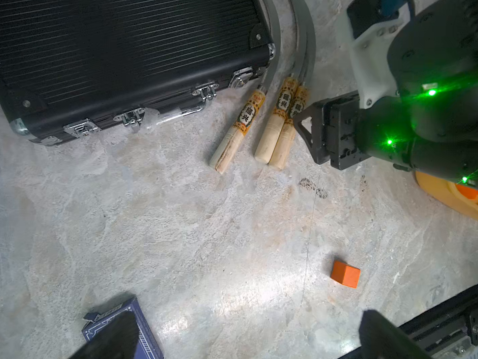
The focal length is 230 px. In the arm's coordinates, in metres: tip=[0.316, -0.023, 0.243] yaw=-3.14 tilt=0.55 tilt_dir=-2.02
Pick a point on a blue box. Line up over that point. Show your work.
Blue box: at (146, 349)
Spot straight below the gripper: (204, 231)
Gap right in the picture ≈ -0.073 m
Gap up in the picture ≈ -0.133 m
Picture right, in the arm's axes = (cos(yaw), sin(yaw)) = (cos(-3.14), sin(-3.14)) = (-1.000, -0.002)
Picture up, in the arm's axes = (-sin(yaw), cos(yaw)) = (0.002, -1.000)
Move = gap right · picture right + gap up · picture up = -0.073 · (-1.000, -0.002) + (-0.133) · (0.002, -1.000) = (0.073, 0.133) m
Goal = tip + move = (0.316, -0.023) + (0.073, 0.133) = (0.389, 0.110) m
Distance to move = √(0.073² + 0.133²) = 0.152 m
Lined up before the move (within 0.02 m)? 0.152 ≥ 0.02, so no
